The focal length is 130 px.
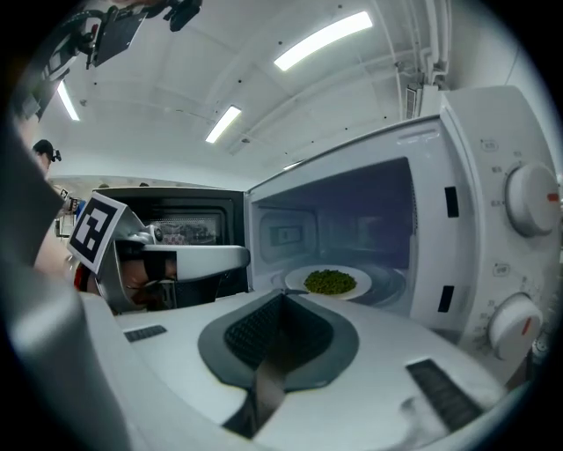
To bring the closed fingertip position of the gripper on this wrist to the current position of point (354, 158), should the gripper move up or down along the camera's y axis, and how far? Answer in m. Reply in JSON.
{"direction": "up", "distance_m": 0.122}

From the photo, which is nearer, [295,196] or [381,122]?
[295,196]

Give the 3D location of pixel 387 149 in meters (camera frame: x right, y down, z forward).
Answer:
(0.097, -0.069, 0.095)

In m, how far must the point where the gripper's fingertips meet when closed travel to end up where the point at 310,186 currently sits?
0.14

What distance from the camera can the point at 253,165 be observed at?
4.45 meters

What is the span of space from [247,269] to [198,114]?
3847mm

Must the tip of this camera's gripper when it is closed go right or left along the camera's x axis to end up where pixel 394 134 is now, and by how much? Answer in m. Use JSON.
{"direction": "right", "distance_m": 0.110}

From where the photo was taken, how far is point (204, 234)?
0.845 feet

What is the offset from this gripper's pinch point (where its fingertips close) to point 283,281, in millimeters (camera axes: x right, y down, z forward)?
(9, 68, 158)

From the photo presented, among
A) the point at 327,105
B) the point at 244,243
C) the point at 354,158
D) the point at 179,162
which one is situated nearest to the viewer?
the point at 354,158

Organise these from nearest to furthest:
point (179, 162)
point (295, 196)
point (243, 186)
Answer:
point (295, 196), point (179, 162), point (243, 186)

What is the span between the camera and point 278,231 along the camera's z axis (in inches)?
14.79

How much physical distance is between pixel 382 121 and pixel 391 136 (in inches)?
159.98

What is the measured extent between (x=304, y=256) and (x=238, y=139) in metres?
4.16

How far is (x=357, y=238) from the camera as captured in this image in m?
0.36

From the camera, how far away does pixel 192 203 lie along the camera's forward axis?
9.23 inches

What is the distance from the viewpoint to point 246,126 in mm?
2941

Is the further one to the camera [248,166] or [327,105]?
[248,166]

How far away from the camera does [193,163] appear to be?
333.1 cm

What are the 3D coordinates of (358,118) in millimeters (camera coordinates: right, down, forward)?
(1829, -2549, 2453)

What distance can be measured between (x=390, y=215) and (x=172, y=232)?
0.51 metres

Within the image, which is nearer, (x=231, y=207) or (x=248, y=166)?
(x=231, y=207)

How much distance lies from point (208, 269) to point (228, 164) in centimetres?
466.4

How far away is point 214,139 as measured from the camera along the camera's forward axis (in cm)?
249.6

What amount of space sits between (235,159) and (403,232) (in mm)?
4754

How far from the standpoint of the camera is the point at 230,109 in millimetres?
1773

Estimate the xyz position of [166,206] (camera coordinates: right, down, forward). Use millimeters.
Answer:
(-228, -34, 210)
